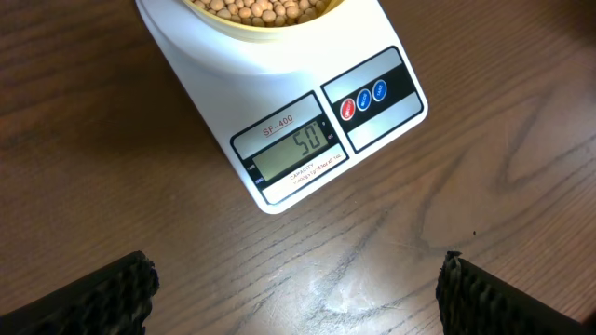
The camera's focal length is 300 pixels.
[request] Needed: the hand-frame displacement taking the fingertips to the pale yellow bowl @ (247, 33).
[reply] left 0.027 metres / up 0.066 metres / forward 0.101 metres
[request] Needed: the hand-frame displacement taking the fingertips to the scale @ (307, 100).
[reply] right 0.005 metres / up 0.022 metres / forward 0.137 metres
